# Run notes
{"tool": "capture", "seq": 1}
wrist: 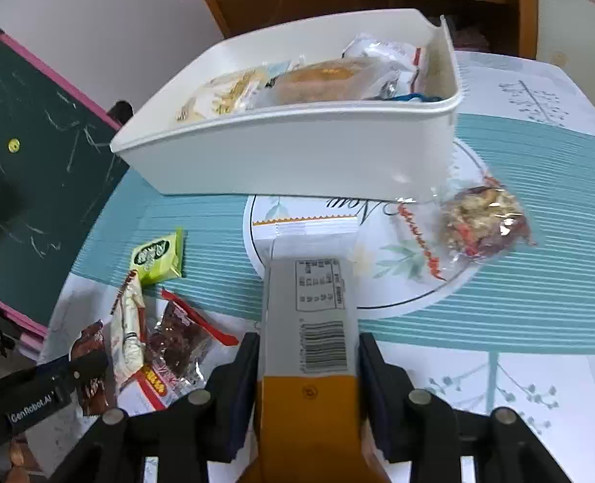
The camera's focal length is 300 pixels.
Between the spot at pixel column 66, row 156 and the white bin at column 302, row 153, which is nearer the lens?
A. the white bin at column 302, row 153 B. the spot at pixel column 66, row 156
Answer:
A. the white bin at column 302, row 153
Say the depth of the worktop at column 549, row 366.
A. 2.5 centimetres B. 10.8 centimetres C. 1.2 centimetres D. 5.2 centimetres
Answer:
B. 10.8 centimetres
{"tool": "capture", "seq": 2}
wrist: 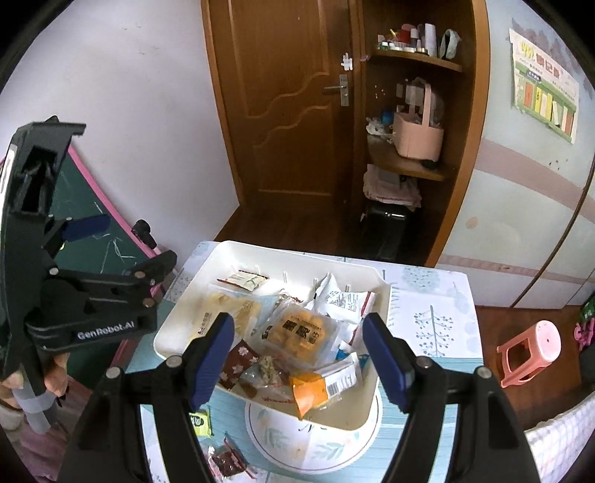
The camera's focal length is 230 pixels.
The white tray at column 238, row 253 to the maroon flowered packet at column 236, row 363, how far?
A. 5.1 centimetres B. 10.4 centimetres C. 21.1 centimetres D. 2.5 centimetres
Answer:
C. 21.1 centimetres
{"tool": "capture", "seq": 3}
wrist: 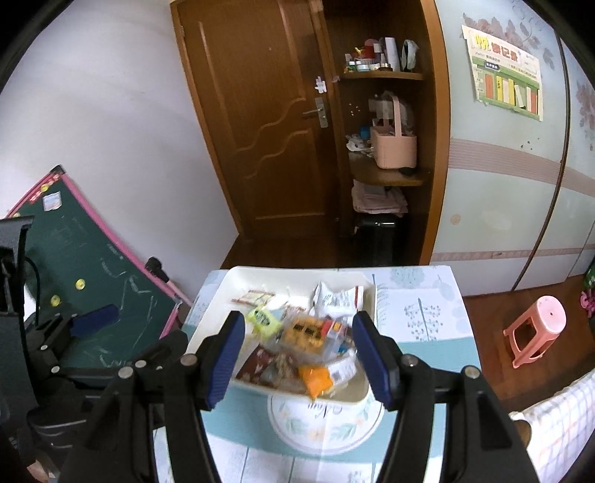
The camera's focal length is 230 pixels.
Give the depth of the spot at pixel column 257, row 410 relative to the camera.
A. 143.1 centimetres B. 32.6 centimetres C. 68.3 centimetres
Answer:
B. 32.6 centimetres
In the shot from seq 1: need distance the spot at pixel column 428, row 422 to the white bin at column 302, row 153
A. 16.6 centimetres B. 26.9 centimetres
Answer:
A. 16.6 centimetres
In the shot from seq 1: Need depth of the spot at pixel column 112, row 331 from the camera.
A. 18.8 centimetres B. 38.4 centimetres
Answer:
A. 18.8 centimetres
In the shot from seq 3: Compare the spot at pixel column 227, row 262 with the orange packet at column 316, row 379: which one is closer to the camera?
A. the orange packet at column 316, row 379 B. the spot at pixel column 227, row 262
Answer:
A. the orange packet at column 316, row 379
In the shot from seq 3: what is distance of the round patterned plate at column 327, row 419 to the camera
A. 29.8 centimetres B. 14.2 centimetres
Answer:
A. 29.8 centimetres
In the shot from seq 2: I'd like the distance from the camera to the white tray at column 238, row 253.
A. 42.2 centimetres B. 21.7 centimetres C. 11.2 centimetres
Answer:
A. 42.2 centimetres
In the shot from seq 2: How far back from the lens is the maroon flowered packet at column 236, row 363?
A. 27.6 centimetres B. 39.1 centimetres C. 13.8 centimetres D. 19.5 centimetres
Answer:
A. 27.6 centimetres
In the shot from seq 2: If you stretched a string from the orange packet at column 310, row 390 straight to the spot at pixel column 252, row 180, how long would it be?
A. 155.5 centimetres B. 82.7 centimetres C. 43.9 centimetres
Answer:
A. 155.5 centimetres
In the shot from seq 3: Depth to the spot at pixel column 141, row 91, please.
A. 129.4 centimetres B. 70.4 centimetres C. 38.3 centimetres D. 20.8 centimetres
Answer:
B. 70.4 centimetres
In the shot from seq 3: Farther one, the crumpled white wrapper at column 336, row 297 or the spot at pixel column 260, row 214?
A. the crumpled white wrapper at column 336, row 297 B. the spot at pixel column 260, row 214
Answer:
B. the spot at pixel column 260, row 214
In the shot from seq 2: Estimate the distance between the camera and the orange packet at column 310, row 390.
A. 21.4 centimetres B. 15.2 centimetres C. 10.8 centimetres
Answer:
A. 21.4 centimetres
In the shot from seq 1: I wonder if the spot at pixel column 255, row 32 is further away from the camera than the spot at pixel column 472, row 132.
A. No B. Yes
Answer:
B. Yes
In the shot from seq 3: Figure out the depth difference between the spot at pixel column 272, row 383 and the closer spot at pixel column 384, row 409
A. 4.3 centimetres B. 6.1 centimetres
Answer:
B. 6.1 centimetres
